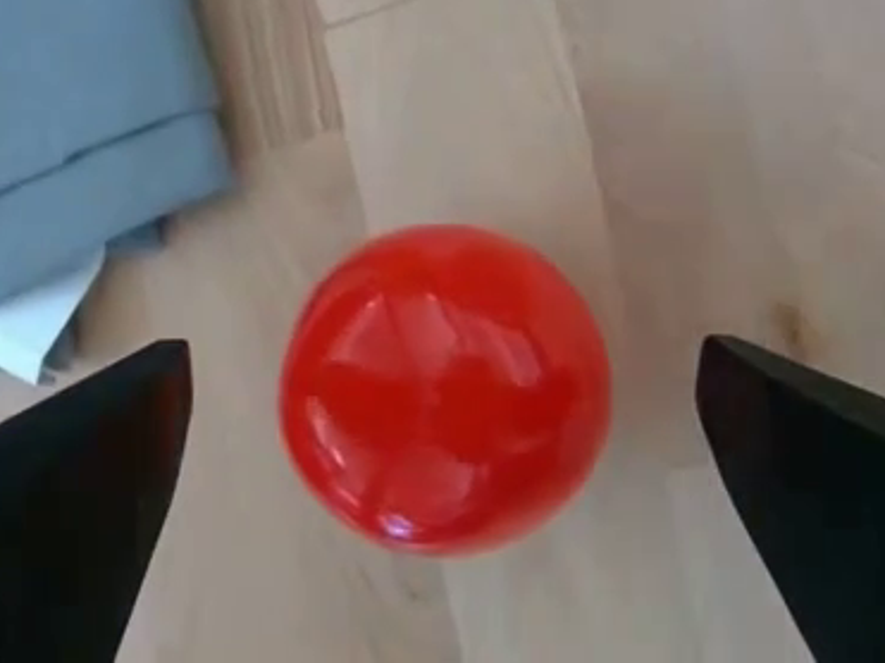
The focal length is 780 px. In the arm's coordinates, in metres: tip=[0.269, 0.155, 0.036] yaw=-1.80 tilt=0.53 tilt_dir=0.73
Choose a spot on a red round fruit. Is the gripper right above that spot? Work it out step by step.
Red round fruit: pixel (447, 361)
Spot straight below the gripper: (458, 356)
Gap right in the image ≈ -0.002 m
Gap up in the image ≈ 0.000 m
Image right, in the arm's axes = (cos(yaw), sin(yaw)) = (cos(-1.80), sin(-1.80)) = (-0.227, -0.974)
Image up, in the arm's axes = (-sin(yaw), cos(yaw)) = (0.974, -0.227)
Move = gap right × image right + gap up × image up = -0.002 × (-0.227, -0.974) + 0.000 × (0.974, -0.227) = (0.000, 0.002) m
Target = tip + move = (0.269, 0.155) + (0.000, 0.002) = (0.269, 0.157) m
Length of the move = √(0.000² + 0.002²) = 0.002 m
Lined up (within 0.02 m)? 0.002 < 0.02, so yes
